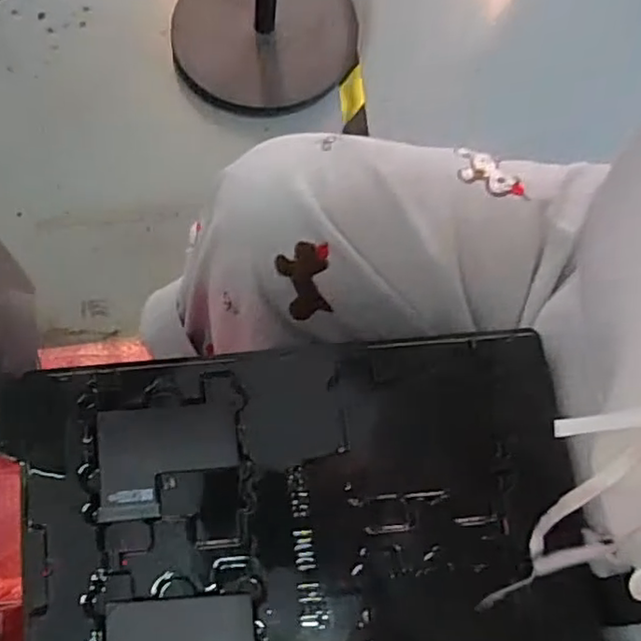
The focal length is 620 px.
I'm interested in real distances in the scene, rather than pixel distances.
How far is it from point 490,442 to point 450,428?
2.2cm

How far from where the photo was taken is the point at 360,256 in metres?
0.456

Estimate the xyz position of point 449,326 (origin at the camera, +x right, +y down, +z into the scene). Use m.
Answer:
(0.085, 0.006, 0.445)

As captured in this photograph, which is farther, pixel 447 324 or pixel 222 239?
pixel 222 239

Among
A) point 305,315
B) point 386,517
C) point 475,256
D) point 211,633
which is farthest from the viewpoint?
point 305,315

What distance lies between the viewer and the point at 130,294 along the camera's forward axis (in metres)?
1.051

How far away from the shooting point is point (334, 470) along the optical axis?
1.121 ft

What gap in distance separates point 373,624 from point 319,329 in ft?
0.785

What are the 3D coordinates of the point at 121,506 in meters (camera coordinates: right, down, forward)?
(-0.106, 0.099, 0.312)

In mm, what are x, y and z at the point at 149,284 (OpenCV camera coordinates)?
(-297, -63, 1066)

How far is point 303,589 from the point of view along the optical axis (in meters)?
0.312

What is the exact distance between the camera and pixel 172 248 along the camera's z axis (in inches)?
43.05

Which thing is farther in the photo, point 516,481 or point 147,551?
point 516,481

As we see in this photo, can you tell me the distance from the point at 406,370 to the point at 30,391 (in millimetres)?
209

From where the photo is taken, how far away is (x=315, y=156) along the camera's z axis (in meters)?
0.474

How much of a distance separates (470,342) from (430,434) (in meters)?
0.056

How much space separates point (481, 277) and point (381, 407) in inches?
5.23

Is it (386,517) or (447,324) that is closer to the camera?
(386,517)

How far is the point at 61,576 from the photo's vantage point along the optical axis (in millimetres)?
295

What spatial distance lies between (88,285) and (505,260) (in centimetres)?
78.5

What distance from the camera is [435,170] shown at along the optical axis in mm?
480

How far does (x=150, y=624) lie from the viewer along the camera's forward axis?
0.295m

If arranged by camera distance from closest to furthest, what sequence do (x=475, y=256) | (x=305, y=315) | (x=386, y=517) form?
1. (x=386, y=517)
2. (x=475, y=256)
3. (x=305, y=315)
